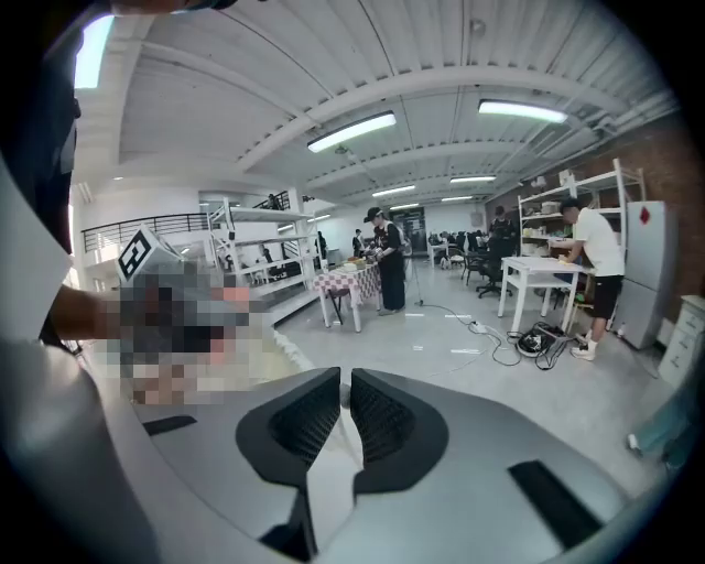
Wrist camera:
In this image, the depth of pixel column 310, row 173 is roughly 309.0 cm.
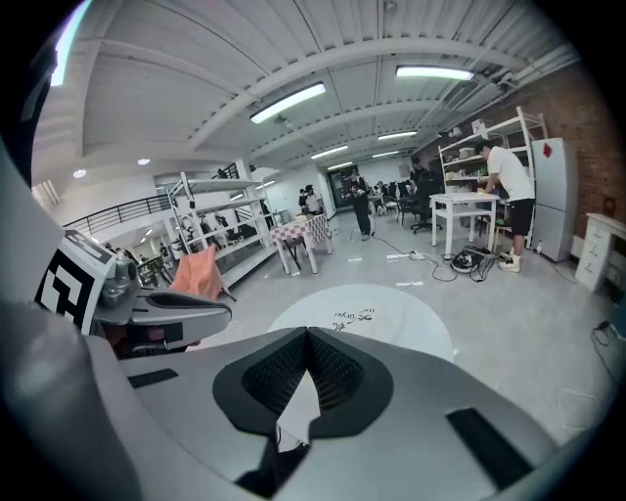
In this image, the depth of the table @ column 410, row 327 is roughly 31.0 cm.
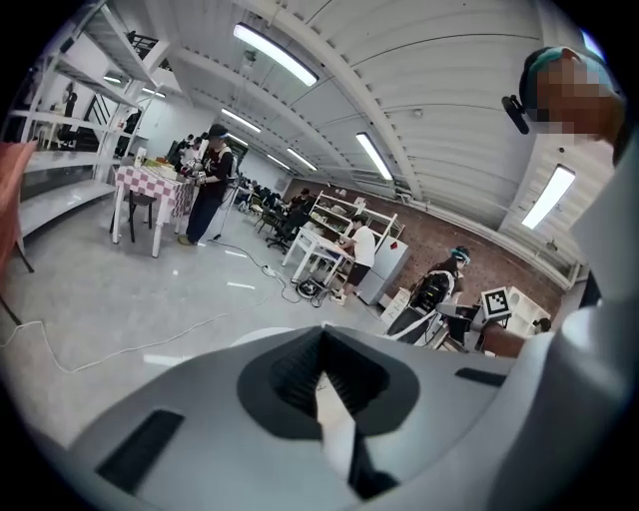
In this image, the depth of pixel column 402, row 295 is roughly 252.4 cm.
